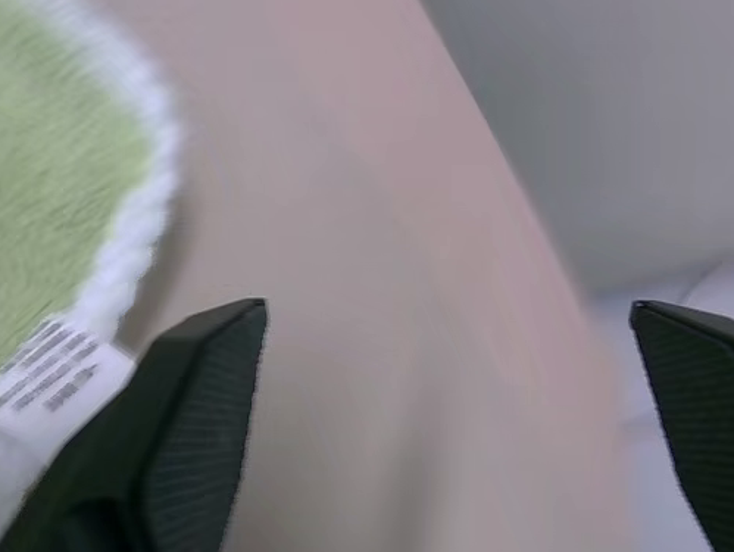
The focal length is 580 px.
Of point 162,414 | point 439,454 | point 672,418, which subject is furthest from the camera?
point 439,454

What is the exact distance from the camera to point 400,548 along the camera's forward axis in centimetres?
18.7

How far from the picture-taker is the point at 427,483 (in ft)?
0.682

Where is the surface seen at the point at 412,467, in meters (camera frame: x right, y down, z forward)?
(0.016, 0.067, 0.204)

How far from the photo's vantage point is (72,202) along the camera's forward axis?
12.1 centimetres

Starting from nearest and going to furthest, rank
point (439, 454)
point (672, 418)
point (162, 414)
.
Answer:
1. point (162, 414)
2. point (672, 418)
3. point (439, 454)

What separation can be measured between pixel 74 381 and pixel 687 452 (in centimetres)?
10.0

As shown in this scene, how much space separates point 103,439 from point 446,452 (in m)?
0.179

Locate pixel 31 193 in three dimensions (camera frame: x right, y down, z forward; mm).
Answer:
(-66, -16, 116)

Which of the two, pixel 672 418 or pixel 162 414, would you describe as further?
pixel 672 418

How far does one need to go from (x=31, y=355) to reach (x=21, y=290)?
1.3 centimetres

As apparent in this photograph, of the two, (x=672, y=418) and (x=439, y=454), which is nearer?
(x=672, y=418)

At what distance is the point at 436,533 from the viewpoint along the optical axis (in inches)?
8.00

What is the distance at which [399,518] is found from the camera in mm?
191

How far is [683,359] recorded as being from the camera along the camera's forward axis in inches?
3.36

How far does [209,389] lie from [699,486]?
0.070 m

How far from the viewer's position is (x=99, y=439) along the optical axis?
0.062 meters

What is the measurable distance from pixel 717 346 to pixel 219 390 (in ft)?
0.219

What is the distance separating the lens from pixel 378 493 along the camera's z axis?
0.186 meters

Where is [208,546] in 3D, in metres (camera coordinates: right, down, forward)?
(-0.020, 0.034, 0.073)

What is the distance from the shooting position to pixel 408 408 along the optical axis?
212 mm
